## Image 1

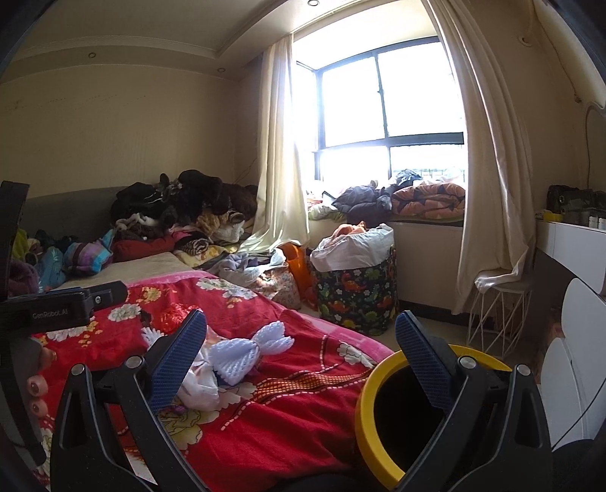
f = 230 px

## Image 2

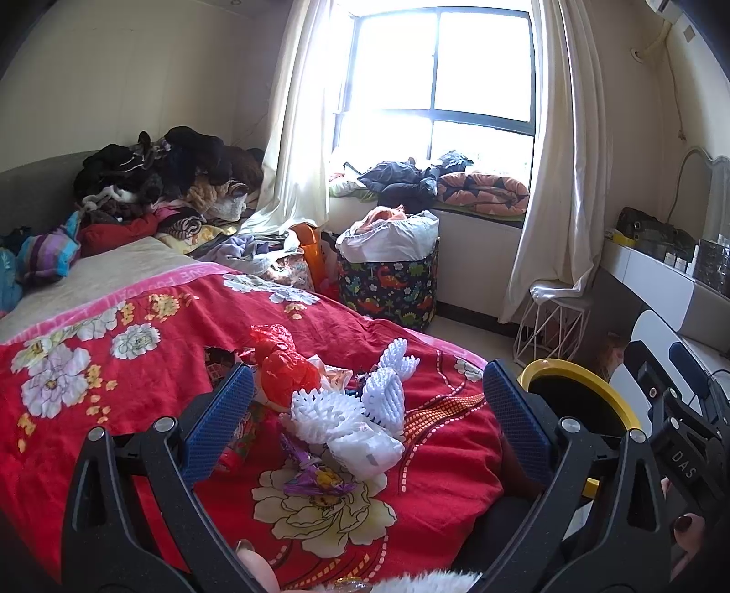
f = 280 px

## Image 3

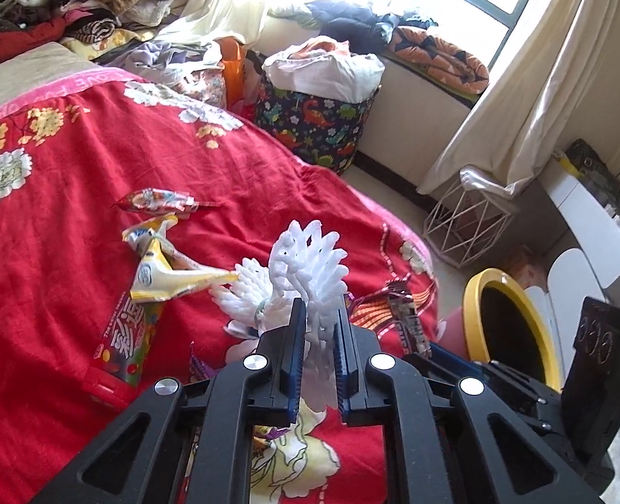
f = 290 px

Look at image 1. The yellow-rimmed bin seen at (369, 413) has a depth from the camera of 0.19 metres.
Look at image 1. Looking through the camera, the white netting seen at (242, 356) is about 0.29 metres away.
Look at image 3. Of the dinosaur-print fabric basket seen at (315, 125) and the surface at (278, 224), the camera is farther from the dinosaur-print fabric basket seen at (315, 125).
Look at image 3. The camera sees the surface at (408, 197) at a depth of 1.54 metres.
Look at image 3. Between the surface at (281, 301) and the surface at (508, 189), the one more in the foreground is the surface at (281, 301).
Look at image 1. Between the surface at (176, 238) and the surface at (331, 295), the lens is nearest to the surface at (331, 295).
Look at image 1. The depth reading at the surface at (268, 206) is 1.90 metres.
